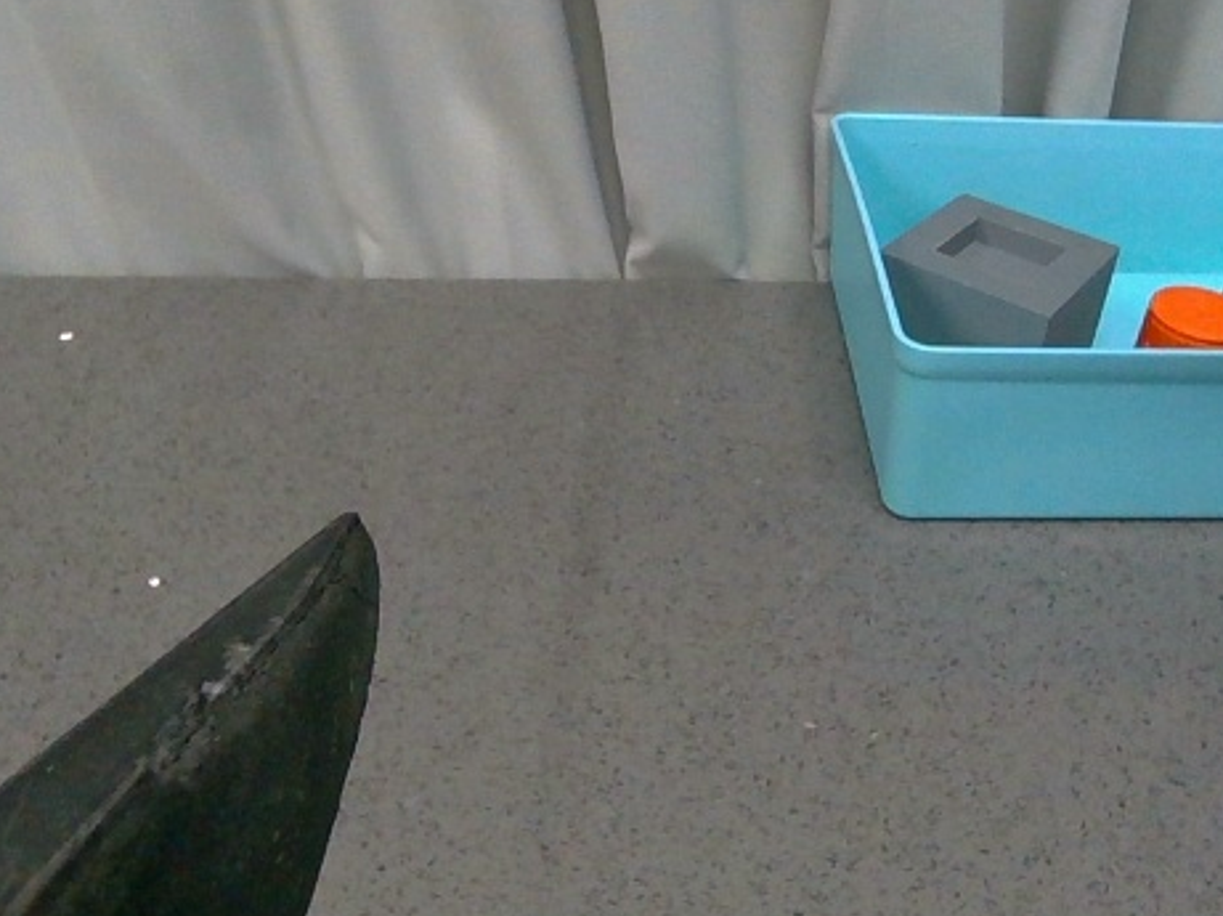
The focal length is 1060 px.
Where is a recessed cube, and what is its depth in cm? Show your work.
Position in the image: (982, 274)
Opposite edges: (884, 250), (1100, 314)
Size in pixels = sqrt((1100 - 884)^2 + (314 - 250)^2) = 225 px
Physical size ≈ 11.4 cm
Distance = focal length * physical size / size in pixels = 1060 * 11.4 / 225 = 53.7 cm
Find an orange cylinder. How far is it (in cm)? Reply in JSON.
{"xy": [1181, 317], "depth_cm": 50.2}
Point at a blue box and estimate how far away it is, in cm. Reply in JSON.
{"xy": [1112, 428], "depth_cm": 44.5}
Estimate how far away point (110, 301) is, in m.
0.625
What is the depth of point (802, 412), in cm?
55.0
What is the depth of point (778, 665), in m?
0.414
